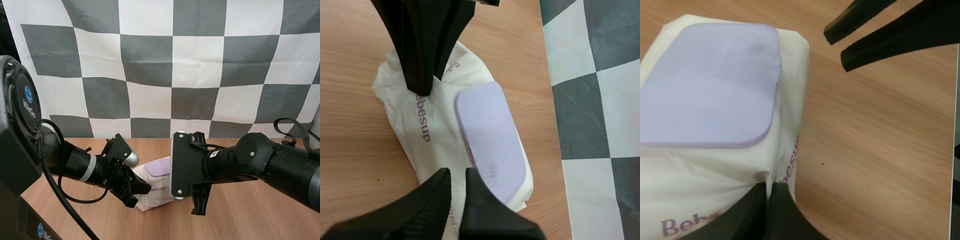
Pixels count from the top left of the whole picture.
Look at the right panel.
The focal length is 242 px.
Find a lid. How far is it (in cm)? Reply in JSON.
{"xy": [704, 84], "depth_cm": 12.6}
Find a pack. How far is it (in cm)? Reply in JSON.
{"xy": [689, 173], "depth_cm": 10.9}
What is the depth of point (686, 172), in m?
0.11
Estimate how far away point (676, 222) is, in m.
0.10
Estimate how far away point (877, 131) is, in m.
0.25
